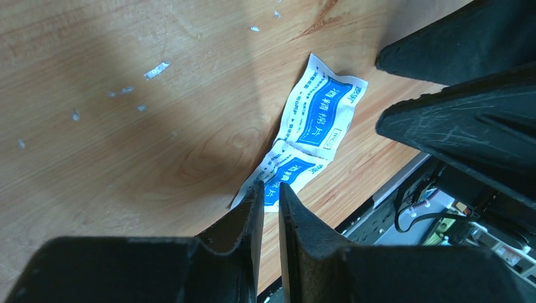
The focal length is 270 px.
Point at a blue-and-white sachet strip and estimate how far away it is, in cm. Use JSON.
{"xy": [326, 94], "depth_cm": 13.7}
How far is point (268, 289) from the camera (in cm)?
25.2
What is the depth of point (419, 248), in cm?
3.4
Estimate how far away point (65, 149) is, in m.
0.080
